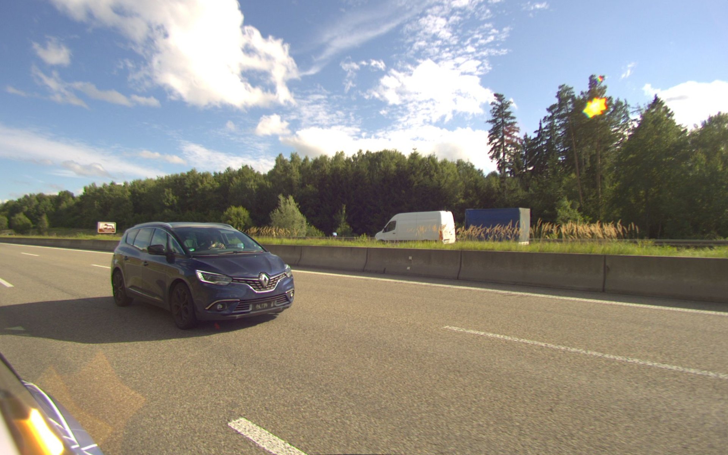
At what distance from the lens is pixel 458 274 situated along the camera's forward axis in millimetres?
10616

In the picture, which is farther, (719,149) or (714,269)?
(719,149)

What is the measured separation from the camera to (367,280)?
1103 centimetres

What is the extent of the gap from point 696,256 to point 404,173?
6114cm

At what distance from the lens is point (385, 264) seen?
41.1 ft

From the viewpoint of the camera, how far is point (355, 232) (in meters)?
76.3

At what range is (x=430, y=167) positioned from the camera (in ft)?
231

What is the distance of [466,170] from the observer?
257ft

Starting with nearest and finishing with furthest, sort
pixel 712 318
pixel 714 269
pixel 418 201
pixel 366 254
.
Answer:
1. pixel 712 318
2. pixel 714 269
3. pixel 366 254
4. pixel 418 201

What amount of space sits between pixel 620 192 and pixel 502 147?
19.5 m

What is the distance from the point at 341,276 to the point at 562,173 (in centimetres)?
6209

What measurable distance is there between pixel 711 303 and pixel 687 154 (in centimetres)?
5107

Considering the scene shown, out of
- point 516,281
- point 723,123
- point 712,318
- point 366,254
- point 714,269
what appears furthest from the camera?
point 723,123

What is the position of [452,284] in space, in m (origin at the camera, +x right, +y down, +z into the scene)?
(2.45, 1.48, 9.84)

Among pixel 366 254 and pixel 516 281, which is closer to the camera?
pixel 516 281

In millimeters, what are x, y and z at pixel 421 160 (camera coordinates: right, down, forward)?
(11947, -12138, 71784)

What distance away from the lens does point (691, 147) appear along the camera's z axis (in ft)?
147

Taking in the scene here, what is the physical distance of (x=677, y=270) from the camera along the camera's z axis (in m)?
7.70

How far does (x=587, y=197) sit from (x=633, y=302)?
206 ft

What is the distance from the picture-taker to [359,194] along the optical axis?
75.4 m

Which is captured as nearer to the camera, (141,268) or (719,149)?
(141,268)

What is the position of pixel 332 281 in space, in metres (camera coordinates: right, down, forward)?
(-0.75, 1.56, 10.99)

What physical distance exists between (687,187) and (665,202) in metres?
3.28
